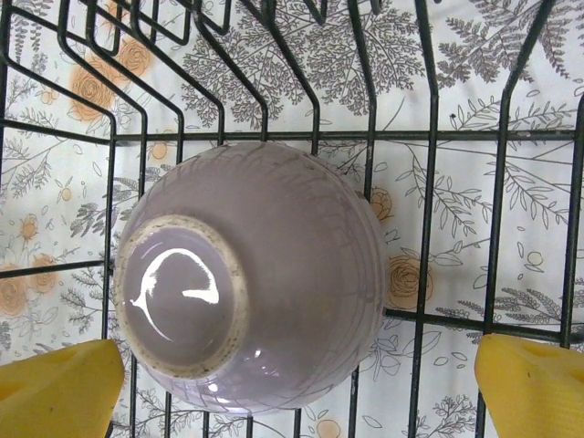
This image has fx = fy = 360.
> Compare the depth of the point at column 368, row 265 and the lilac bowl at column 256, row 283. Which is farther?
My answer is the point at column 368, row 265.
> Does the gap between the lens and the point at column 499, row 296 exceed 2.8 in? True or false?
True.
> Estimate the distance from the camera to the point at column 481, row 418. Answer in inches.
The camera is 6.1 in from the point at column 481, row 418.
